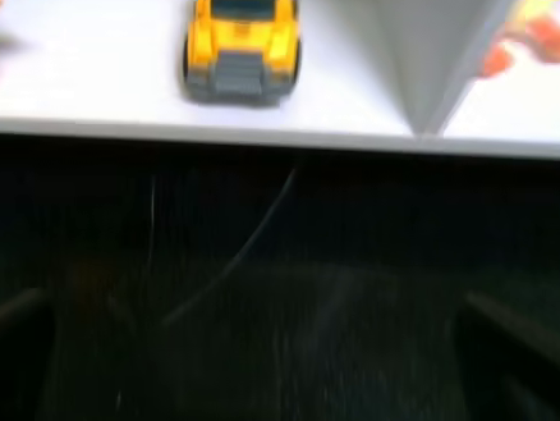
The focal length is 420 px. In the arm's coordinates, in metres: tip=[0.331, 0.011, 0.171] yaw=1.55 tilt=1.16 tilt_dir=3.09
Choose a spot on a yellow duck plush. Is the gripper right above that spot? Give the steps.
Yellow duck plush: pixel (559, 42)
Spot straight below the gripper: below the image
Gap right in the image: about 0.203 m
Gap up in the image: about 0.222 m
Image right, in the arm's axes = (cos(yaw), sin(yaw)) = (cos(1.55), sin(1.55)) = (0.021, 1.000)
Image up, in the arm's axes = (-sin(yaw), cos(yaw)) = (-1.000, 0.021)
Move = gap right * image right + gap up * image up = 0.203 * (0.021, 1.000) + 0.222 * (-1.000, 0.021) = (-0.218, 0.208) m
Goal = tip + move = (0.331, 0.011) + (-0.218, 0.208) = (0.113, 0.219) m
Length of the move = sqrt((-0.218)^2 + 0.208^2) = 0.301 m
Lined up (within 0.02 m)? 0.301 >= 0.02, so no
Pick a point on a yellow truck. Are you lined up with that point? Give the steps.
Yellow truck: pixel (243, 42)
Spot straight below the gripper: below the image
Gap right in the image: about -0.001 m
Gap up in the image: about 0.153 m
Image right, in the arm's axes = (cos(yaw), sin(yaw)) = (cos(1.55), sin(1.55)) = (0.021, 1.000)
Image up, in the arm's axes = (-sin(yaw), cos(yaw)) = (-1.000, 0.021)
Move = gap right * image right + gap up * image up = -0.001 * (0.021, 1.000) + 0.153 * (-1.000, 0.021) = (-0.153, 0.002) m
Goal = tip + move = (0.331, 0.011) + (-0.153, 0.002) = (0.178, 0.013) m
Length of the move = sqrt((-0.153)^2 + 0.002^2) = 0.153 m
Lined up (within 0.02 m)? 0.153 >= 0.02, so no
